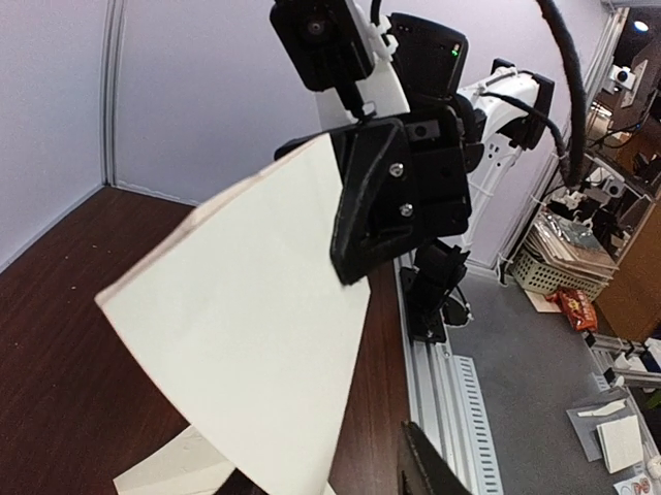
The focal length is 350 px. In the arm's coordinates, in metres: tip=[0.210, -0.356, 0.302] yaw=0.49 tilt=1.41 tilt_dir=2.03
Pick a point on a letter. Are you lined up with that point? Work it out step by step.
Letter: pixel (248, 340)
Where the gripper would land, going straight down: (341, 441)
Gap right in the image: about -0.029 m
Gap up in the image: about 0.001 m
Image right, in the arm's axes = (cos(yaw), sin(yaw)) = (cos(0.49), sin(0.49)) = (0.882, 0.471)
Image up, in the arm's axes = (-sin(yaw), cos(yaw)) = (-0.471, 0.882)
Move = gap right * image right + gap up * image up = -0.029 * (0.882, 0.471) + 0.001 * (-0.471, 0.882) = (-0.026, -0.013) m
Target = tip + move = (0.210, -0.356) + (-0.026, -0.013) = (0.184, -0.369) m
Distance to move = sqrt((-0.026)^2 + (-0.013)^2) = 0.029 m
Lined up (within 0.02 m)? 0.029 >= 0.02, so no
